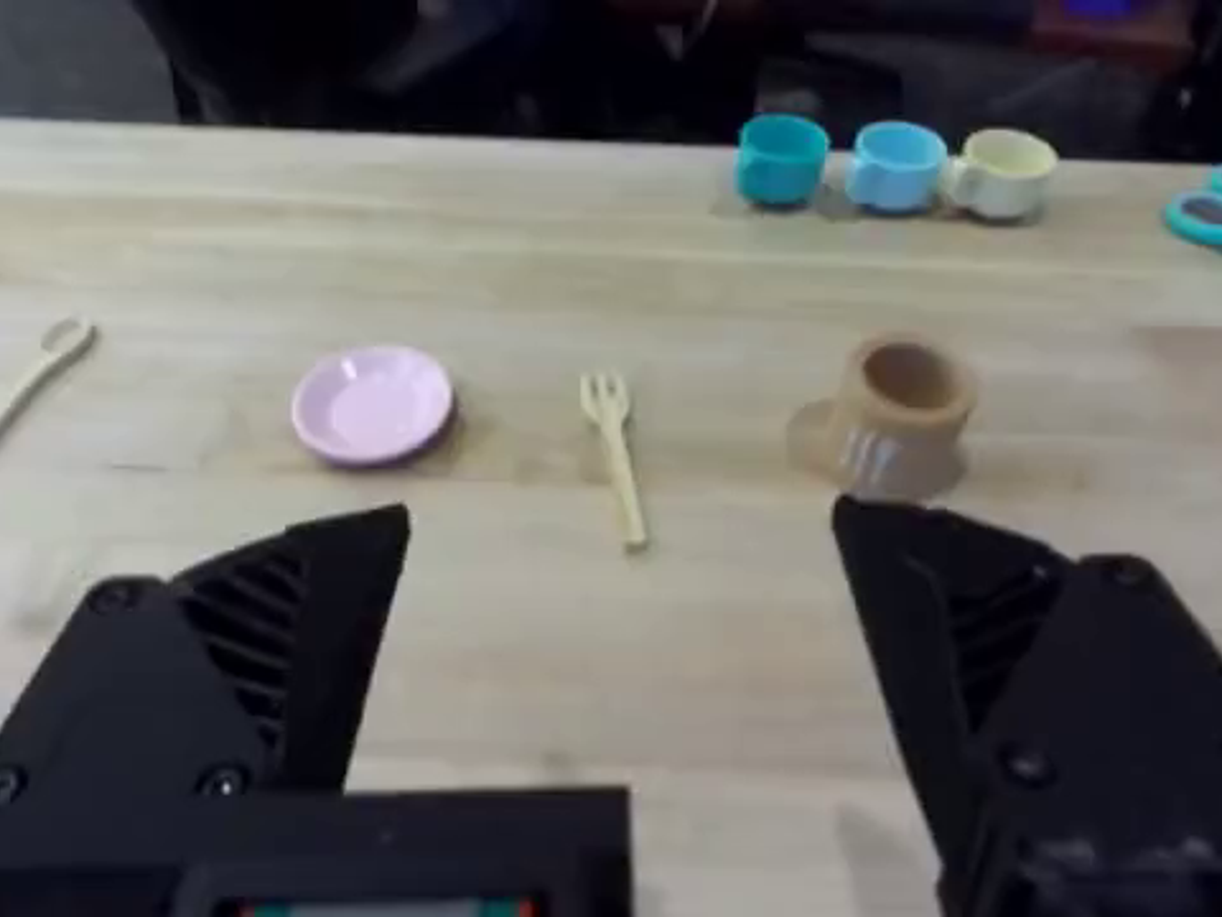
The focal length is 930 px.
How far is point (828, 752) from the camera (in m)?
0.363
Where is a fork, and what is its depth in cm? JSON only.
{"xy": [604, 390], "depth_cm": 49.0}
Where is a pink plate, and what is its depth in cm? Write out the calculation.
Location: (372, 406)
Edge pixels: (294, 406), (451, 406)
Apparent size = 451 - 294 = 157 px
True size ≈ 7.9 cm
Depth = focal length × true size / apparent size = 930 × 7.9 / 157 = 46.8 cm
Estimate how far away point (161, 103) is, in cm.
253.7
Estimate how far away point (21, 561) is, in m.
0.412
